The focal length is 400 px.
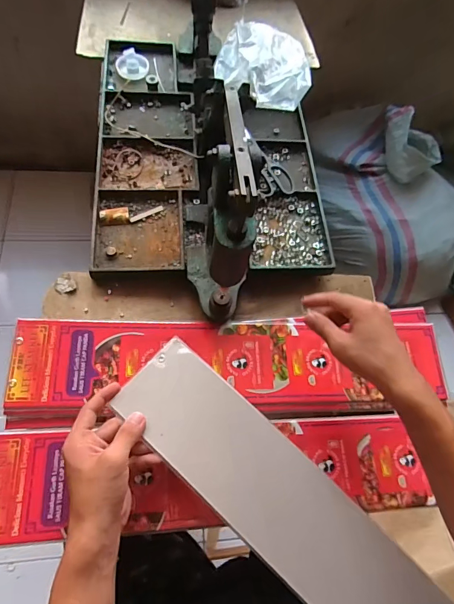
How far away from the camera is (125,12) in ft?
3.02

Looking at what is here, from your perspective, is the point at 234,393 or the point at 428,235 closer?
the point at 234,393

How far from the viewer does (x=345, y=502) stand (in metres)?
0.43

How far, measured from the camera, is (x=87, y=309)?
1.805 feet

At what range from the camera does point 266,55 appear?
30.37 inches

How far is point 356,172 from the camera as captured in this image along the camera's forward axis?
1.25 metres

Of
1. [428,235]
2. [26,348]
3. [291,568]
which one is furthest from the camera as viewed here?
[428,235]

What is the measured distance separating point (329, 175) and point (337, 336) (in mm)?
1017

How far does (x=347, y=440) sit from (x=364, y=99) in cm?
147.7

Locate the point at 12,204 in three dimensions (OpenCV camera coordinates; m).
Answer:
(-0.806, -0.370, 1.496)

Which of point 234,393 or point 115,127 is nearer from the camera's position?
point 234,393

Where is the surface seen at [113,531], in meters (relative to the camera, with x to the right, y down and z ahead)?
(-0.107, 0.216, 0.374)

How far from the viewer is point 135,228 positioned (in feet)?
1.98

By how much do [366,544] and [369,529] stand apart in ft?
0.05

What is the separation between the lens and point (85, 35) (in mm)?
849

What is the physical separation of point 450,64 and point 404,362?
1.46m

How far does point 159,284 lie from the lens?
0.59 metres

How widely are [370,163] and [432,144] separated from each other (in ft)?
0.71

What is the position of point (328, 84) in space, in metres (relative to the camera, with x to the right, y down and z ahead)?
(0.399, -0.854, 1.557)

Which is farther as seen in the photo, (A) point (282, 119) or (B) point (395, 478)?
(A) point (282, 119)

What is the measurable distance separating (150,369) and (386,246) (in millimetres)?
1012

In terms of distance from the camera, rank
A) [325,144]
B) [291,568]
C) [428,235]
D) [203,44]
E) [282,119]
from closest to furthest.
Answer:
[291,568] → [203,44] → [282,119] → [428,235] → [325,144]

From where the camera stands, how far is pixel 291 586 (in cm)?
39.3
